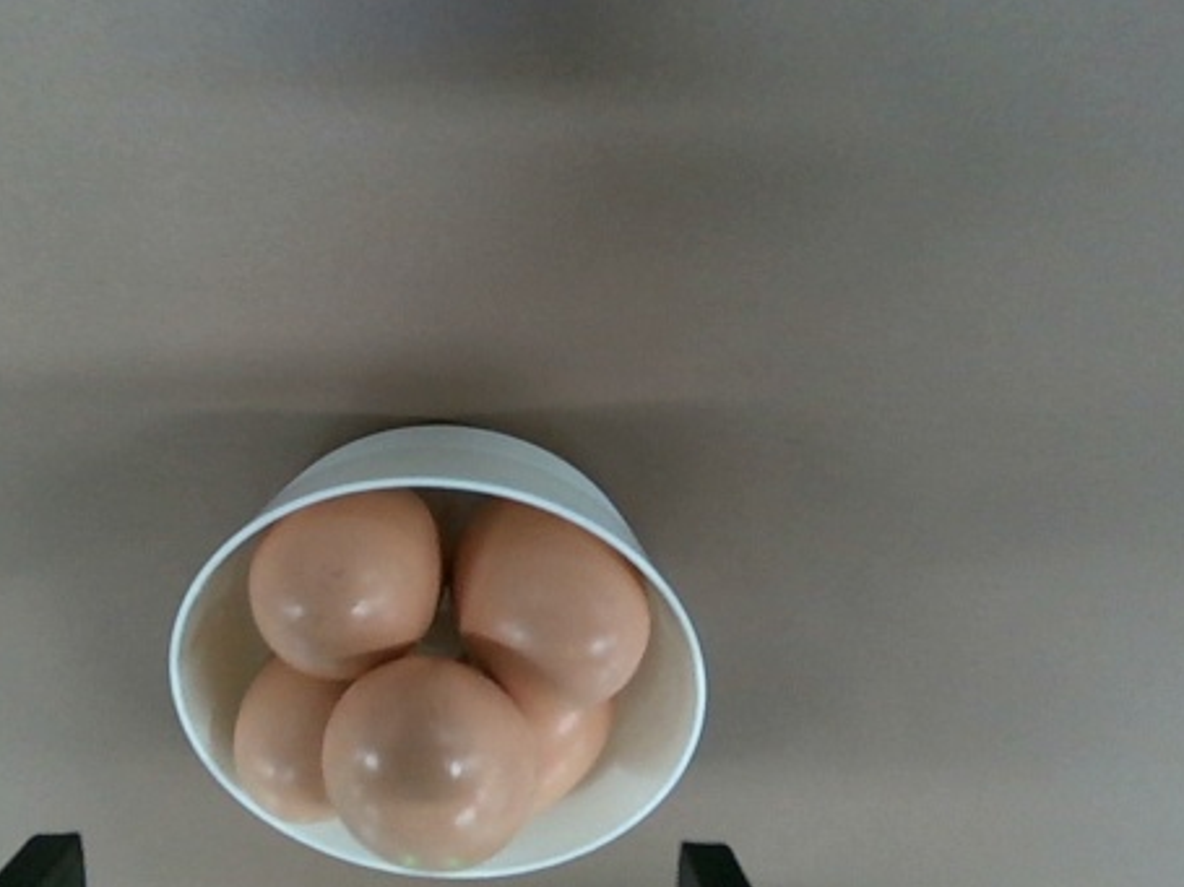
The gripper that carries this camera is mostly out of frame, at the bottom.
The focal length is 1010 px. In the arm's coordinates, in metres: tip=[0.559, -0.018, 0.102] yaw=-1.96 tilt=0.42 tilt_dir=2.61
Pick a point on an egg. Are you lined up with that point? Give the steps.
Egg: at (349, 570)
Going straight down, the gripper lands at: (412, 693)
Offset right in the image ≈ -0.013 m
Offset up in the image ≈ 0.018 m
Image right, in the arm's axes = (cos(yaw), sin(yaw)) = (cos(-1.96), sin(-1.96)) = (-0.379, -0.925)
Image up, in the arm's axes = (-sin(yaw), cos(yaw)) = (0.925, -0.379)
Move = offset right × image right + offset up × image up = -0.013 × (-0.379, -0.925) + 0.018 × (0.925, -0.379) = (0.022, 0.005) m
Target = tip + move = (0.559, -0.018) + (0.022, 0.005) = (0.581, -0.013) m
Length of the move = √(0.022² + 0.005²) = 0.023 m
Lined up (within 0.02 m)? 0.023 ≥ 0.02, so no
